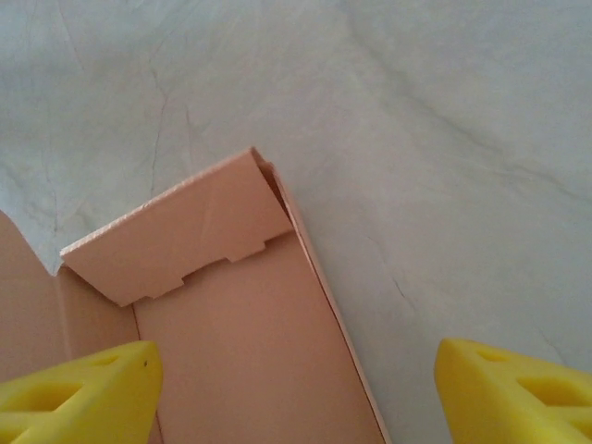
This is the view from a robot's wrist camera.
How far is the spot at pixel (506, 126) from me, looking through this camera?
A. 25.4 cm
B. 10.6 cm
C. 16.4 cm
C. 16.4 cm
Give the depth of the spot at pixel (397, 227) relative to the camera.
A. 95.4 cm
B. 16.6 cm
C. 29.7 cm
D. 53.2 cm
B. 16.6 cm
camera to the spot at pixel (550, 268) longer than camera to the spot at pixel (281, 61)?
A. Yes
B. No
B. No
